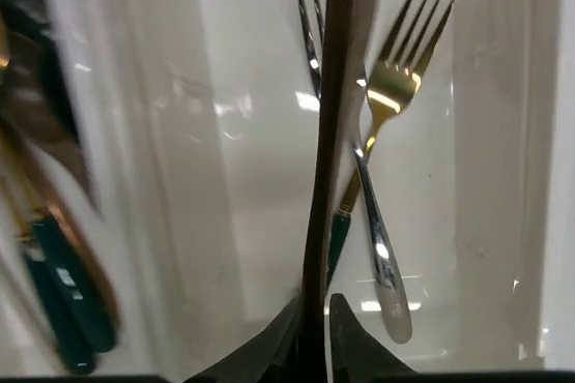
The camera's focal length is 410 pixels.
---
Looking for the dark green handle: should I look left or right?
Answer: Left.
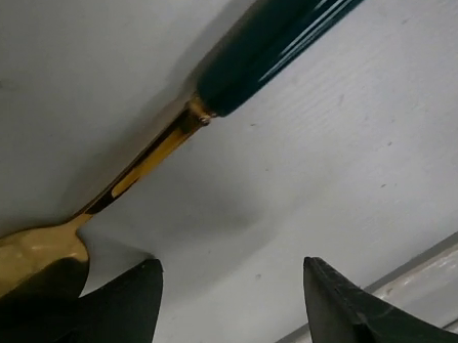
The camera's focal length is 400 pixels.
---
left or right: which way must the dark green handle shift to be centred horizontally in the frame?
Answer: Left.
